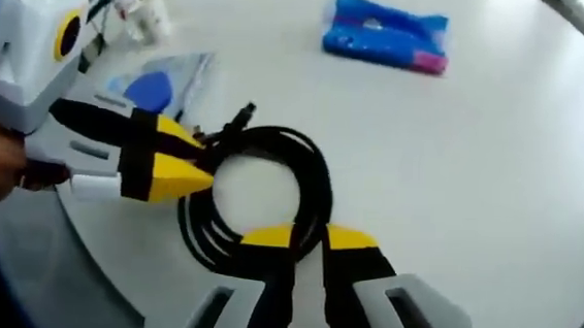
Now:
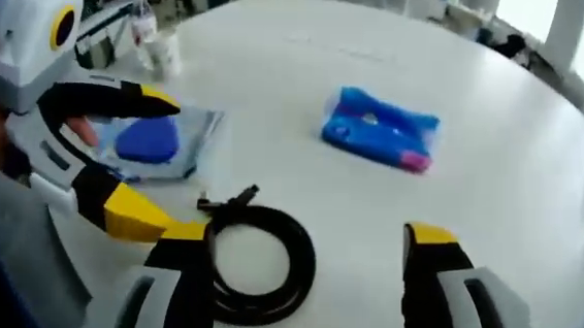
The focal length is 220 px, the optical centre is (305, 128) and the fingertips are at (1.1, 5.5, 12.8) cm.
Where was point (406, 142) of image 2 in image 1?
[415, 44]
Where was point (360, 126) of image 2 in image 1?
[363, 32]
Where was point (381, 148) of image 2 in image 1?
[389, 51]
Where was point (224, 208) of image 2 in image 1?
[219, 138]
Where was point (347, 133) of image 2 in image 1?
[350, 41]
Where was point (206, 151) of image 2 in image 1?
[199, 88]
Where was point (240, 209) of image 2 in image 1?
[237, 137]
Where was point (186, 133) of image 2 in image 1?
[179, 79]
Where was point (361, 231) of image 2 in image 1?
[379, 140]
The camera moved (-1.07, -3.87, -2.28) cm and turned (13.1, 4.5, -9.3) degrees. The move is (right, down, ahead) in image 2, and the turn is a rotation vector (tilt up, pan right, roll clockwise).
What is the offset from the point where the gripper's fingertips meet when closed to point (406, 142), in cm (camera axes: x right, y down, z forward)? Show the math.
Match in image 1: (415, 44)
Lens distortion: too large to triangulate
Estimated depth ≈ 23.7 cm
Right of the camera ≈ 11.7 cm
Down from the camera ≈ 1.7 cm
From the fingertips = (right, down, depth) − fingertips = (11.7, 1.7, 23.7) − (1.1, 5.5, 12.8) = (10.6, -3.8, 10.9) cm
Would closing now pinch that exact spot? no
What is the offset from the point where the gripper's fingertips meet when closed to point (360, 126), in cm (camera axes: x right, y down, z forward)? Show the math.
Match in image 1: (363, 32)
Lens distortion: too large to triangulate
Estimated depth ≈ 25.6 cm
Right of the camera = (x − centre x) × depth / focal length = (360 − 305) × 25.6 / 220 = 6.4 cm
Down from the camera = (y − centre y) × depth / focal length = (126 − 128) × 25.6 / 220 = -0.2 cm
From the fingertips = (right, down, depth) − fingertips = (6.4, -0.2, 25.6) − (1.1, 5.5, 12.8) = (5.3, -5.7, 12.8) cm
Would closing now pinch that exact spot? no
